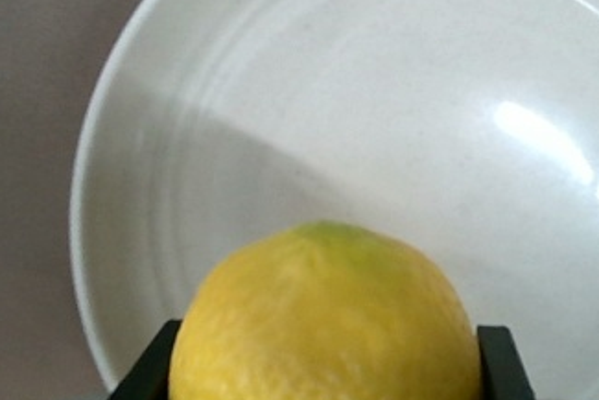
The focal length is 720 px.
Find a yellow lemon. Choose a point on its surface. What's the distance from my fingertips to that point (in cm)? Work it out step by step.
Where the fingertips would meet: pixel (337, 377), depth: about 16.4 cm
Yellow lemon: pixel (325, 386), depth: about 11.5 cm
Forward = object depth - fingertip depth = 11.5 - 16.4 = -4.9 cm
Right of the fingertips: about 0.1 cm
Down from the fingertips: about -1.7 cm
Distance = sqrt(forward^2 + right^2 + down^2) = sqrt((-4.9)^2 + 0.1^2 + (-1.7)^2) = 5.2 cm
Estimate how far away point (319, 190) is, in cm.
19.7
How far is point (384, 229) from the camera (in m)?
0.201
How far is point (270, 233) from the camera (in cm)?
19.7
